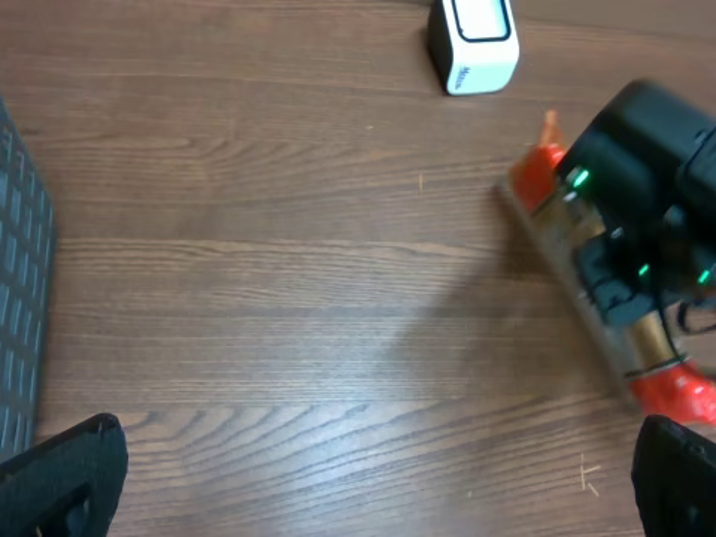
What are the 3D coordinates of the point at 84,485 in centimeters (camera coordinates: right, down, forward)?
(-4.7, 3.7, 8.4)

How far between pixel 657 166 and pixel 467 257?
0.895 feet

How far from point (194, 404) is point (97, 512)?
346 millimetres

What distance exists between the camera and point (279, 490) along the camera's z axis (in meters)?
0.40

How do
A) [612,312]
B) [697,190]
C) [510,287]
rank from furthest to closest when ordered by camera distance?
1. [510,287]
2. [612,312]
3. [697,190]

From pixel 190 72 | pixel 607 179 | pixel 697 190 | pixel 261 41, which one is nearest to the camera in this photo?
pixel 697 190

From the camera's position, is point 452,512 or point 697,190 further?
point 452,512

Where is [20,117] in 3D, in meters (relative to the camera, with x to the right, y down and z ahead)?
(-0.344, -0.154, 0.499)

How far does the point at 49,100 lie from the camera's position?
20.15 inches

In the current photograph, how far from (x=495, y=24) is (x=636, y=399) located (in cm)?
44.4

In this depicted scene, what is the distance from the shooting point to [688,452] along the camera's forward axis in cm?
7.3

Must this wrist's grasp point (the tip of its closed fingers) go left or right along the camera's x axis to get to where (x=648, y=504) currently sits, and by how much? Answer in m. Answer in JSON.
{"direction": "right", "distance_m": 0.049}

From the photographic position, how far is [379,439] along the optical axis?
425 millimetres

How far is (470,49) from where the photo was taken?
0.56 meters

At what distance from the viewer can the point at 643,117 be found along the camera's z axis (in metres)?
0.24

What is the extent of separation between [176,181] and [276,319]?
180 mm

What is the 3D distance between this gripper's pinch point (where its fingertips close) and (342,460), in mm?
344

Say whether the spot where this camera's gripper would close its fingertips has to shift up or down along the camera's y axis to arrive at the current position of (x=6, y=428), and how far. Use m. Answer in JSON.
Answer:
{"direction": "down", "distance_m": 0.071}

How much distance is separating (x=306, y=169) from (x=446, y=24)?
0.24 meters

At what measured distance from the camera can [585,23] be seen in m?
0.71

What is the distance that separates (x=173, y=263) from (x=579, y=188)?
0.36 metres

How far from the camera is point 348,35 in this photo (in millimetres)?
622

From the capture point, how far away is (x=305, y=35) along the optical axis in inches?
24.01

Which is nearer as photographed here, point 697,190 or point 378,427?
point 697,190

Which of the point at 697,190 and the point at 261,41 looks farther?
the point at 261,41

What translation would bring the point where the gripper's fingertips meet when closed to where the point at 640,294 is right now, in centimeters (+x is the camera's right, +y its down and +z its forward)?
(20.3, -1.5, 24.7)

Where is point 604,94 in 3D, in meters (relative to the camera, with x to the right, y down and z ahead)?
(0.341, -0.240, 0.654)
